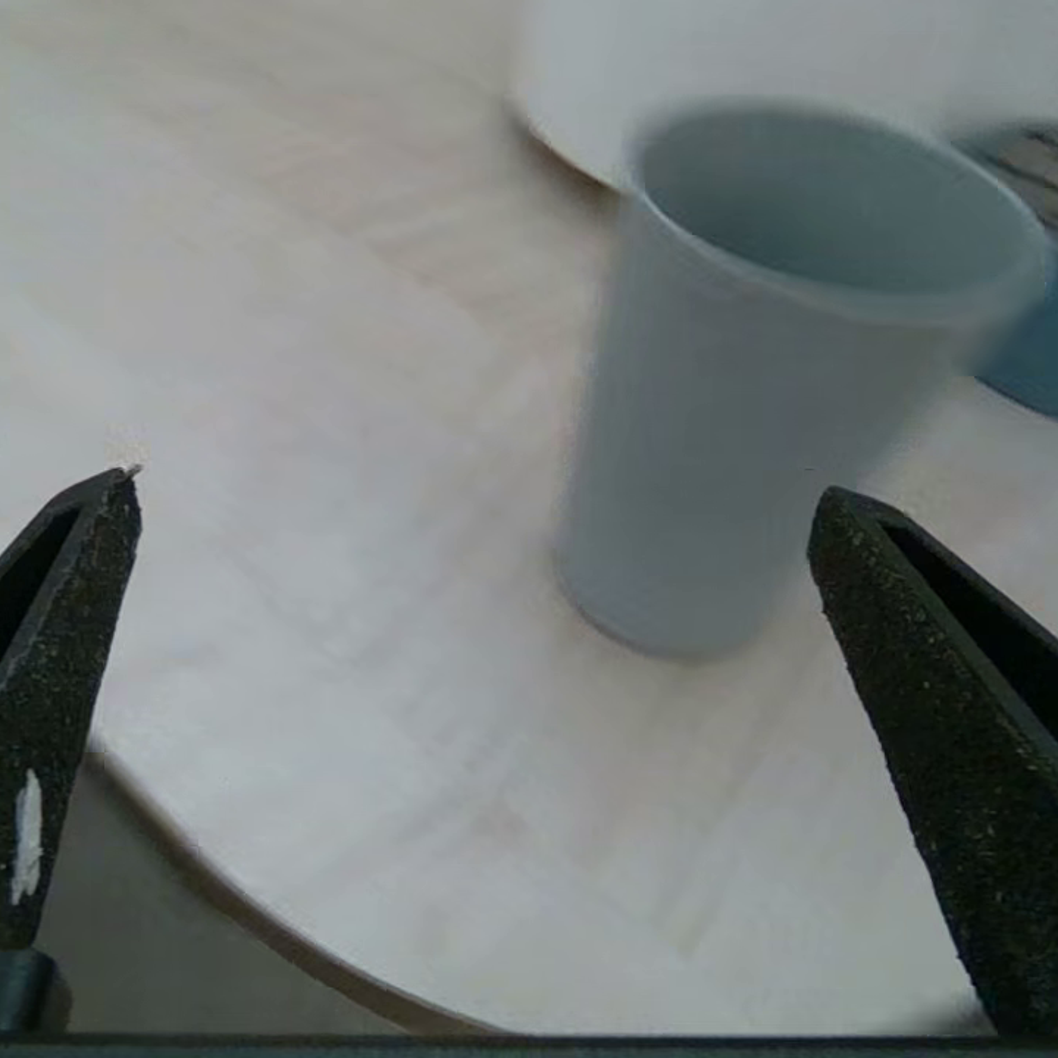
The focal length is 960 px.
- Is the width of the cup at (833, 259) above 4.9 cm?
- Yes
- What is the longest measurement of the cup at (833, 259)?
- 12.3 cm
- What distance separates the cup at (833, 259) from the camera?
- 21.8 cm
